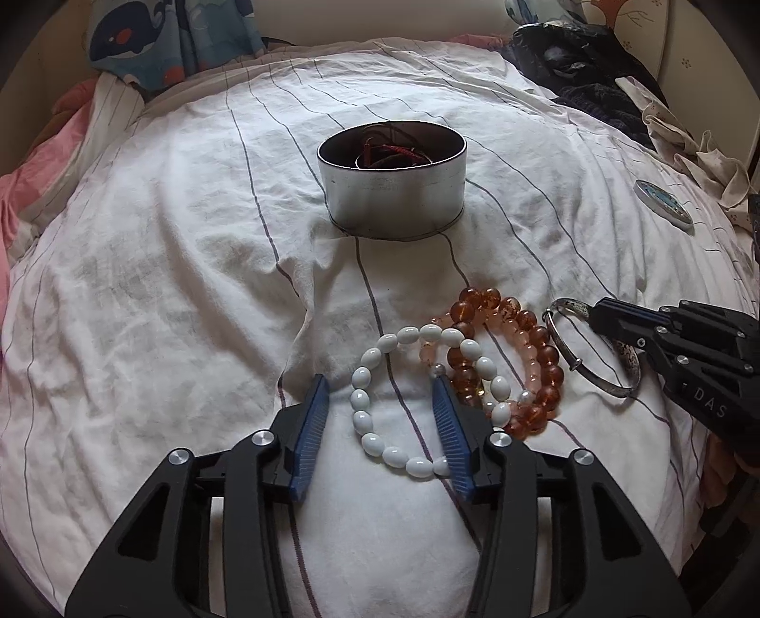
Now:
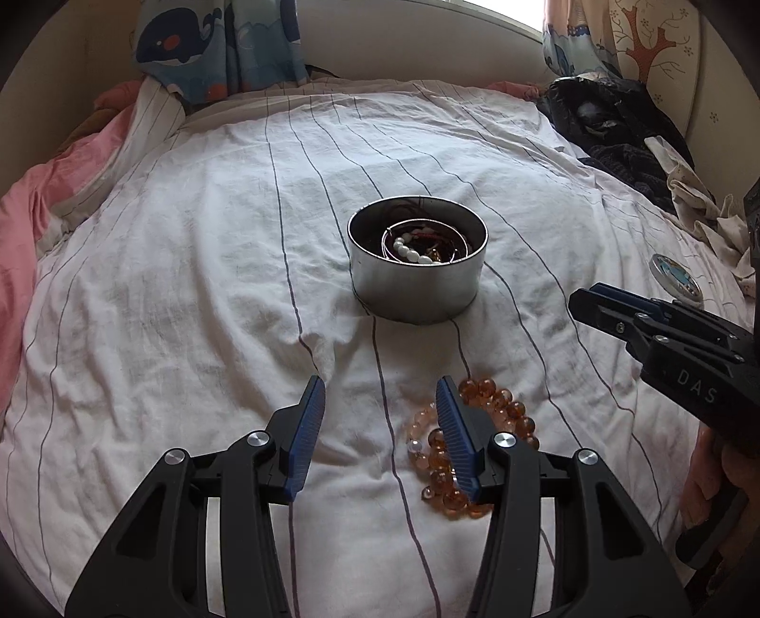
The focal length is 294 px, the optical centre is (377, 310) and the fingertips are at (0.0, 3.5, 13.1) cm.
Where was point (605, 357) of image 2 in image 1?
[606, 268]
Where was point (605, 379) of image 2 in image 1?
[610, 289]
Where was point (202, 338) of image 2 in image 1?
[172, 286]
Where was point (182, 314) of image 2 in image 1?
[151, 267]
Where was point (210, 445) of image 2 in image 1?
[187, 399]
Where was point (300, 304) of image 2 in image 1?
[275, 234]
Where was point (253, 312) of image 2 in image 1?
[224, 249]
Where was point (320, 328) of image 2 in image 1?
[299, 251]
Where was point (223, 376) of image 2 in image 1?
[197, 319]
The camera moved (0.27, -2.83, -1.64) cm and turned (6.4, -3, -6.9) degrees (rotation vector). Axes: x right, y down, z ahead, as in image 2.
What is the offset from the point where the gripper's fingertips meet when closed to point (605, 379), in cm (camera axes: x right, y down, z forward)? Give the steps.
In image 1: (610, 289)
Lens distortion: noticeable, but triangulation still works here
Corrected for the turn = (610, 289) rotated by (-6.4, 3, 6.9) degrees = (636, 352)
Parallax in x = 636 − 605 = 31 px
Pixels from centre = 636 − 377 = 259 px
Depth = (focal length × move right − pixels from centre × move ahead) / parallax = (294 × 0.27 − 259 × (-1.64)) / 31 = (79.38 − (-424.76)) / 31 = 504.14 / 31 = 16.3 cm
Right of the camera ≈ 16.8 cm
Down from the camera ≈ 5.1 cm
From the fingertips = (right, down, depth) − fingertips = (16.8, 5.1, 16.3) − (0.0, 3.5, 13.1) = (16.8, 1.6, 3.2) cm
Between the fingers? no
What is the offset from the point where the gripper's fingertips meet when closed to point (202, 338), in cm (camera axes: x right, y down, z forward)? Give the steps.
In image 1: (172, 286)
Lens distortion: too large to triangulate
Estimated depth ≈ 15.6 cm
Right of the camera ≈ -10.7 cm
Down from the camera ≈ 1.8 cm
From the fingertips = (right, down, depth) − fingertips = (-10.7, 1.8, 15.6) − (0.0, 3.5, 13.1) = (-10.7, -1.7, 2.5) cm
Between the fingers? no
